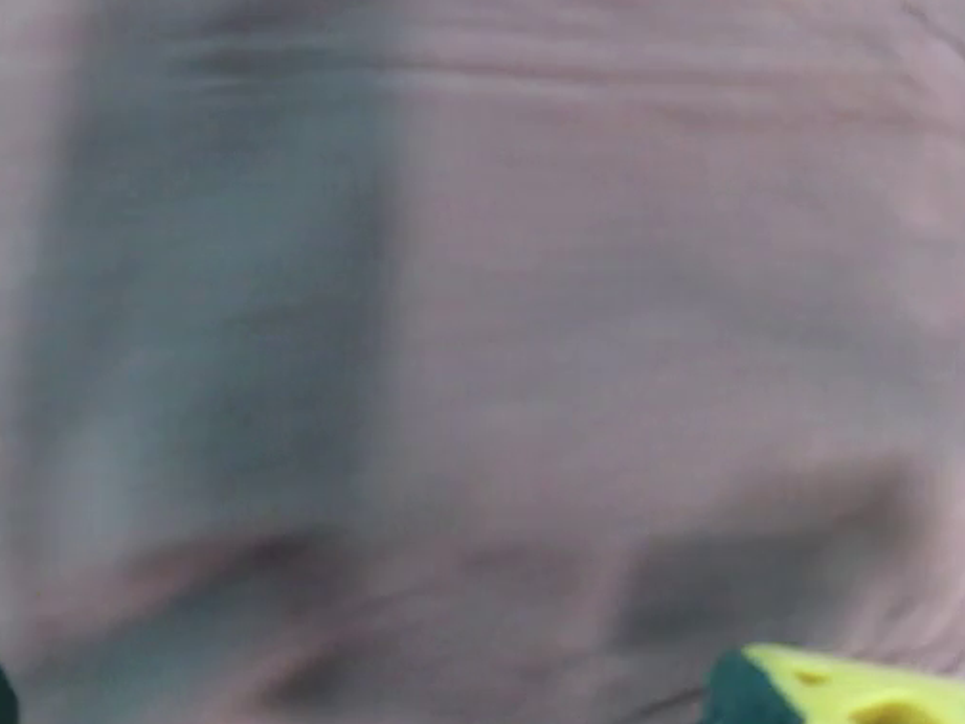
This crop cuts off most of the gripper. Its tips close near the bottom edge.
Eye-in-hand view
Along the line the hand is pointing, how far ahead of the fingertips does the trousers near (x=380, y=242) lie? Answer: 6.5 cm or so.
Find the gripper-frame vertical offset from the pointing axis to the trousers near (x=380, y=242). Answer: Move the gripper 3.4 cm up.
